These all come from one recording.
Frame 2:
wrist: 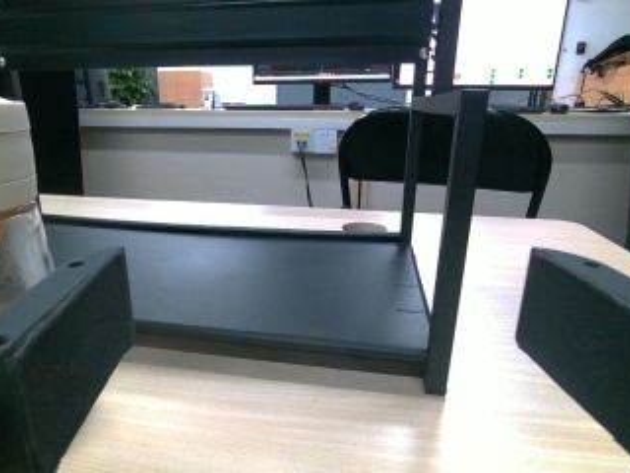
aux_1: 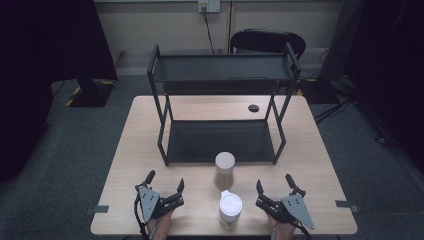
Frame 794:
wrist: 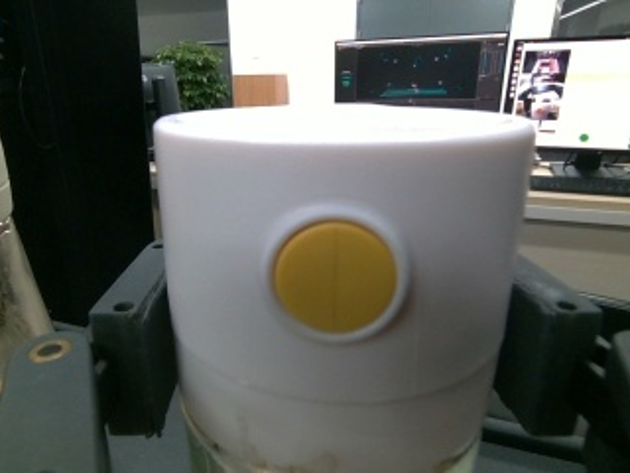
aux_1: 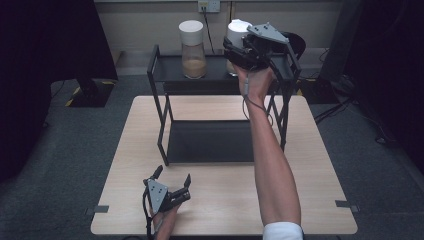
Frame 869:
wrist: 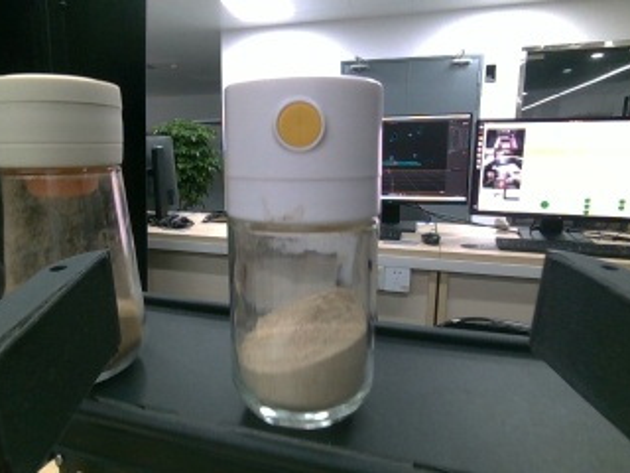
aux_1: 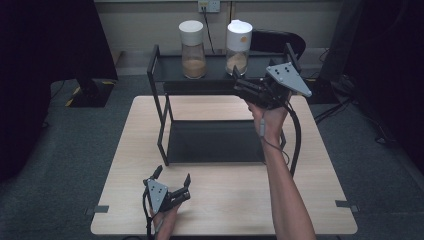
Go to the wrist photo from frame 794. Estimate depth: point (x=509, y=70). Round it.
59 inches.
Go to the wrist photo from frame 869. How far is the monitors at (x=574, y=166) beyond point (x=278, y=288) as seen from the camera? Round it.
55 inches.
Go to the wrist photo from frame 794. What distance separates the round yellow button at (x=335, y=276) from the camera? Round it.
2 inches.
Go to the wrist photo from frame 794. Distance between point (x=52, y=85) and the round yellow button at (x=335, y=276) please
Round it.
57 inches.
